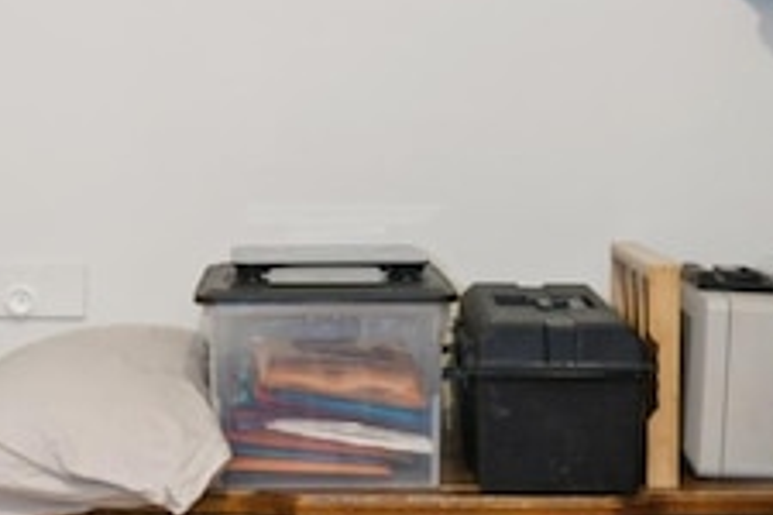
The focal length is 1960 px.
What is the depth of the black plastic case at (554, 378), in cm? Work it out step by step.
Edge pixels: (557, 284), (557, 498)
Real span ≈ 28.5 cm
Span in the image = 498 − 284 = 214 px
Depth = focal length × real span ÷ span in the image = 1960 × 28.5 ÷ 214 = 261.0 cm
